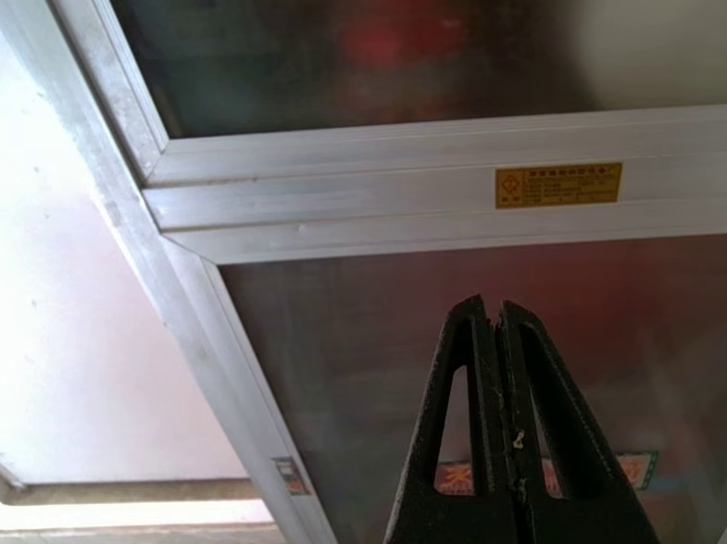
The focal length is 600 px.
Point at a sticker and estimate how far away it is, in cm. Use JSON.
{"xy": [569, 183], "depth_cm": 43.5}
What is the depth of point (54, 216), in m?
0.732
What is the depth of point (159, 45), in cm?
37.8
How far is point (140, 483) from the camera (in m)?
1.175
